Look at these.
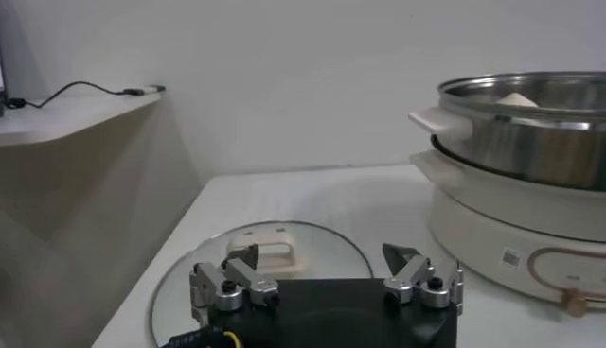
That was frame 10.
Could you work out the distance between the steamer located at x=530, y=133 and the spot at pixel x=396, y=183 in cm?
Approx. 37.6 centimeters
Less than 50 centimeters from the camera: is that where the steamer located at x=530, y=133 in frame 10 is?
Yes
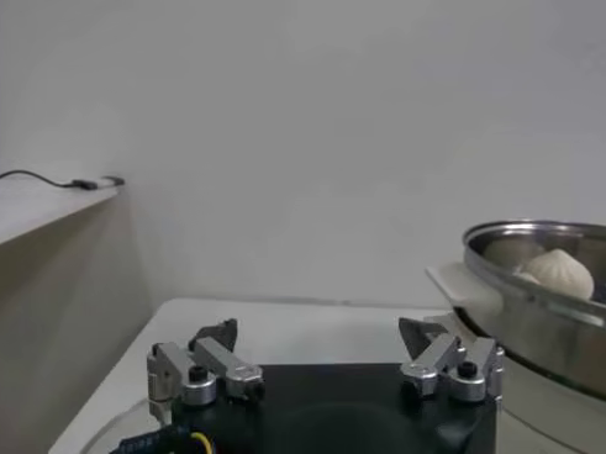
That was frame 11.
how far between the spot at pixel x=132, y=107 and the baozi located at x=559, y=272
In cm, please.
Approx. 67.5 centimeters
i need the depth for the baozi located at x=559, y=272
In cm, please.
Approx. 46.4 centimeters
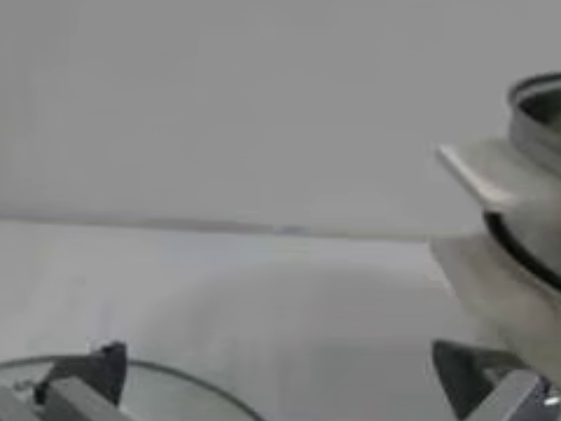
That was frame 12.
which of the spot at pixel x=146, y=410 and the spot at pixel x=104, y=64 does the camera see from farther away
The spot at pixel x=104, y=64
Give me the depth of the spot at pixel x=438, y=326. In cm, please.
Approx. 63.8 centimeters
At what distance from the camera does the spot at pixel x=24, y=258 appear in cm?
Approx. 67.7 centimeters
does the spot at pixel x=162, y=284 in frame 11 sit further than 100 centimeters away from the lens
No
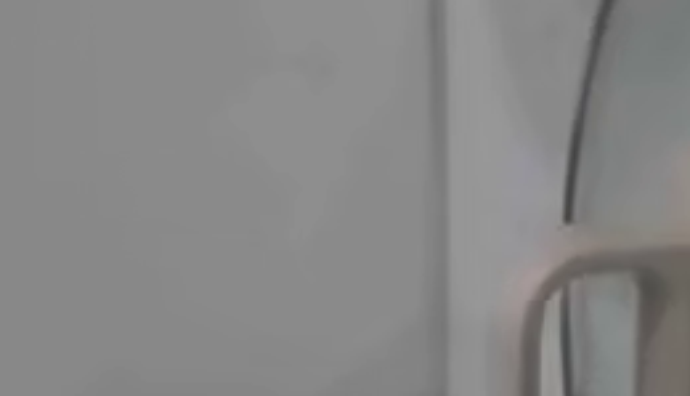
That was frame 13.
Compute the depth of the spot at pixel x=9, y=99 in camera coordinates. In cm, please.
Approx. 52.9 centimeters
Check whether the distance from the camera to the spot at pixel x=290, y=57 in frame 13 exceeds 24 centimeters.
Yes
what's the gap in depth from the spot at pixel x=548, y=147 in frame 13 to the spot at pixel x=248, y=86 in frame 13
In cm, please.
Approx. 18.8 centimeters
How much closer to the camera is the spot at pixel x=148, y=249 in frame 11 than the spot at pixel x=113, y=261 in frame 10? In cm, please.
12.9 centimeters
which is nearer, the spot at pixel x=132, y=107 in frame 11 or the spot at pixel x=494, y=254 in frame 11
The spot at pixel x=494, y=254 in frame 11
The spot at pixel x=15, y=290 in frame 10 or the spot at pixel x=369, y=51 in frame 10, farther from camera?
The spot at pixel x=15, y=290 in frame 10
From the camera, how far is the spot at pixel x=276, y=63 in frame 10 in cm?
Approx. 67.3 centimeters
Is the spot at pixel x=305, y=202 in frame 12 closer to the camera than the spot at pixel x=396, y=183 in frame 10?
No
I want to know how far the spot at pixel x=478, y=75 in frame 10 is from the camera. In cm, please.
Approx. 67.5 centimeters
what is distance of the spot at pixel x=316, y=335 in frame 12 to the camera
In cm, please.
Approx. 61.0 centimeters
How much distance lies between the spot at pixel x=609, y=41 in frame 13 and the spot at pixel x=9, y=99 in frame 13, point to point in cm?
Approx. 37.8 centimeters
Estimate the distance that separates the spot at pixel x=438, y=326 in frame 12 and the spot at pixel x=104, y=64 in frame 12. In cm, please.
Approx. 38.1 centimeters
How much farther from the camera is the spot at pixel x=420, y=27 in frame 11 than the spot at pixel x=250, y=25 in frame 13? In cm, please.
10.4 centimeters
